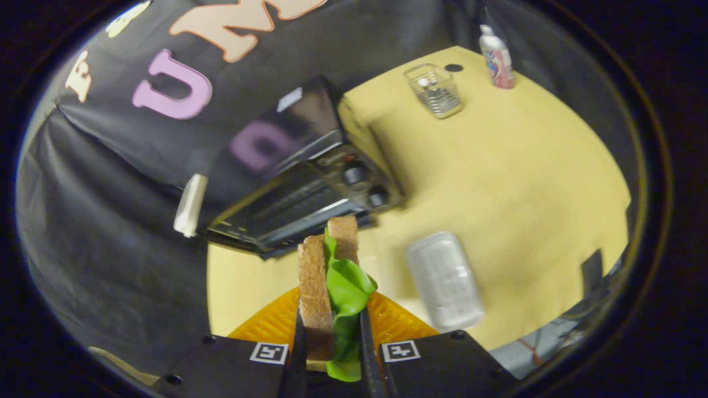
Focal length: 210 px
Pixel 236,101 sits 56.7 cm from the camera.
The actual distance between pixel 365,199 and the orange plate @ 395,325 is close to 23.4 cm.
The orange plate @ 395,325 appears at a camera distance of 8.4 cm.
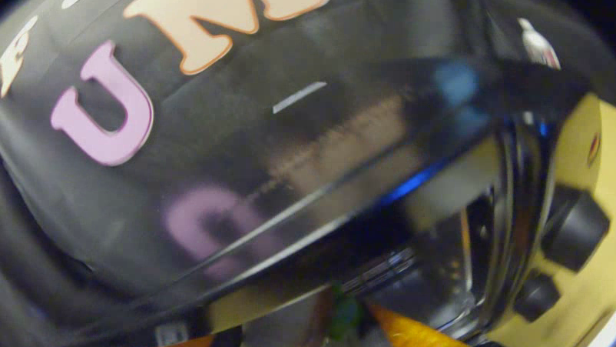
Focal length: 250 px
Pixel 125,271 sits 59.0 cm from the camera.
The actual distance between pixel 104,213 and pixel 180,225 is close to 24.5 cm.
Pixel 230,79 appears at a camera distance of 46.6 cm.
